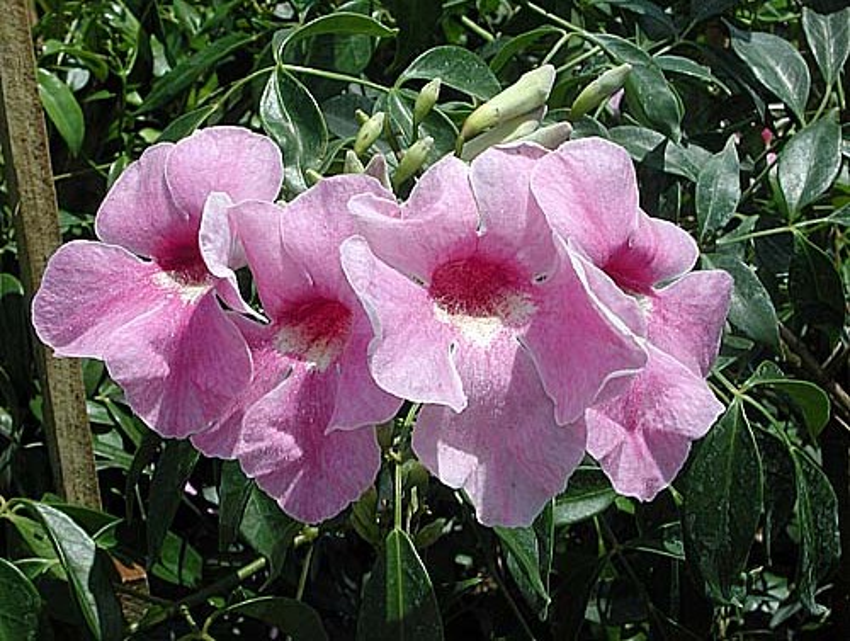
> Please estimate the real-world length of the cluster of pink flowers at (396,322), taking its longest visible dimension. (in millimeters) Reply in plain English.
The longest visible dimension of the cluster of pink flowers at (396,322) is 115 millimeters.
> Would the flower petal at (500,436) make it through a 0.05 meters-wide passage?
yes
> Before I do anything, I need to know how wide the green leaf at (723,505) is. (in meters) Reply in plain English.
The width across the green leaf at (723,505) works out to 0.016 meters.
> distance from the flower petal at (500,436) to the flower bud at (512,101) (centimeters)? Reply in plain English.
The vector from the flower petal at (500,436) to the flower bud at (512,101) has a length of 7.4 centimeters.
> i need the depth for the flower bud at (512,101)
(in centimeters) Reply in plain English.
The z-distance from the camera to the flower bud at (512,101) is 40.1 centimeters.
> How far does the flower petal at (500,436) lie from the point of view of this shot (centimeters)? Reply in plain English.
In camera coordinates, the flower petal at (500,436) has a depth of 35.8 centimeters.
